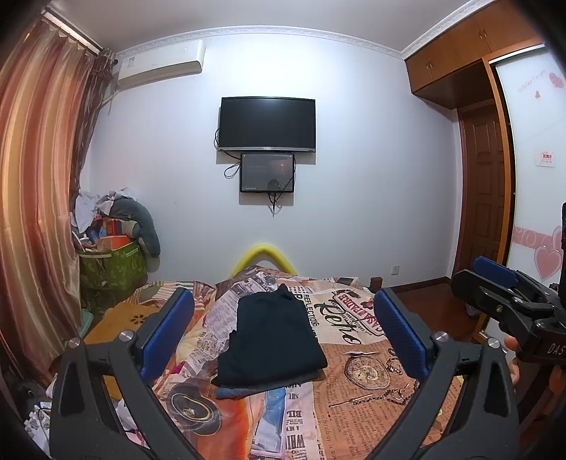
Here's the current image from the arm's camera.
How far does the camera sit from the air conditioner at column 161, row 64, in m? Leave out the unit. 1.20
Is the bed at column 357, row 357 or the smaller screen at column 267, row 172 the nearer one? bed
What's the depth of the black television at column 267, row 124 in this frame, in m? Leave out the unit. 1.48
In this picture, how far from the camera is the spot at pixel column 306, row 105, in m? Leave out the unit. 1.49
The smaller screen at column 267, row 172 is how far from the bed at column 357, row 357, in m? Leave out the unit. 1.33
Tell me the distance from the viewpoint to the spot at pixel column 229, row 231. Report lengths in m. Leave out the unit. 1.66
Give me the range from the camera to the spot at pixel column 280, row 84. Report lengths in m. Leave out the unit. 1.49
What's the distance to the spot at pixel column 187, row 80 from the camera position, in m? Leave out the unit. 1.40
